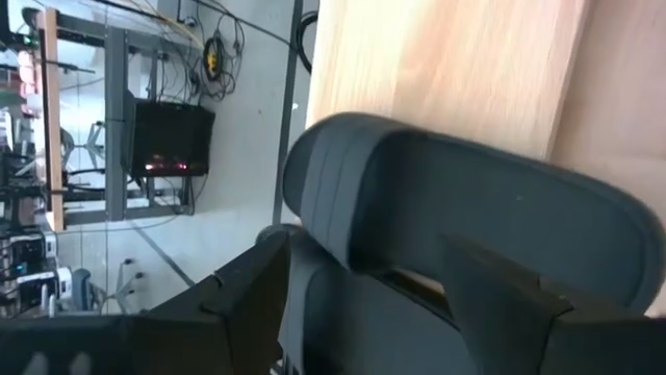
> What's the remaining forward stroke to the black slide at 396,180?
The black slide at 396,180 is 3.6 in ahead.
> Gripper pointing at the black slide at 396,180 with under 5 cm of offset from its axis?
yes
